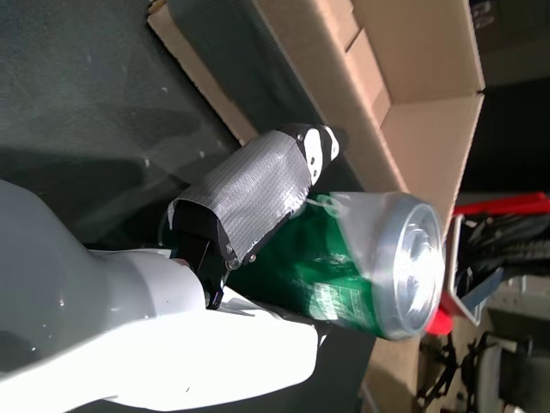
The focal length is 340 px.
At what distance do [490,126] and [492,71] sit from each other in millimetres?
440

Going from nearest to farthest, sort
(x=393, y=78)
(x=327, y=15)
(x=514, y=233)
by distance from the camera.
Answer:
(x=327, y=15) < (x=393, y=78) < (x=514, y=233)

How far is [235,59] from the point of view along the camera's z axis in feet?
0.534

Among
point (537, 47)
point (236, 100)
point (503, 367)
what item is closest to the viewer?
point (236, 100)

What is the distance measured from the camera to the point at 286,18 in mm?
135

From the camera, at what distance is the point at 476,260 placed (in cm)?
113.3

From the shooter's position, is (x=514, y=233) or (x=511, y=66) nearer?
(x=514, y=233)

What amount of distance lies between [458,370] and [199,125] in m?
3.015

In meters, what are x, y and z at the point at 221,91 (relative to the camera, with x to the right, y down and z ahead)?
(-0.031, -0.064, 0.185)

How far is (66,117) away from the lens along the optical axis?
5.69 inches

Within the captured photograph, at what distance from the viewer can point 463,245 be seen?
1153 mm

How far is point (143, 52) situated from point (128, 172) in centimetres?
6.2

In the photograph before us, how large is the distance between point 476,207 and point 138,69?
1.248m

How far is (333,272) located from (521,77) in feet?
7.733

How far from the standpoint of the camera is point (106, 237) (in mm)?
157

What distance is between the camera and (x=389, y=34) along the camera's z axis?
32.1cm

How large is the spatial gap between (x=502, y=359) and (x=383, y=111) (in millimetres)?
2663

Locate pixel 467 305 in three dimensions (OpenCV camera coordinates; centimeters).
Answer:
(67.7, 34.1, 119.2)

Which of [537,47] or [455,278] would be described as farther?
[537,47]

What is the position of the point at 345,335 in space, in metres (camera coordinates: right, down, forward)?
(0.065, 0.120, 0.320)

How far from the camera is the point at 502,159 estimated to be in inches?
95.51

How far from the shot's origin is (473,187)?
279.1cm

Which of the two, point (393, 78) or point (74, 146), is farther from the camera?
point (393, 78)
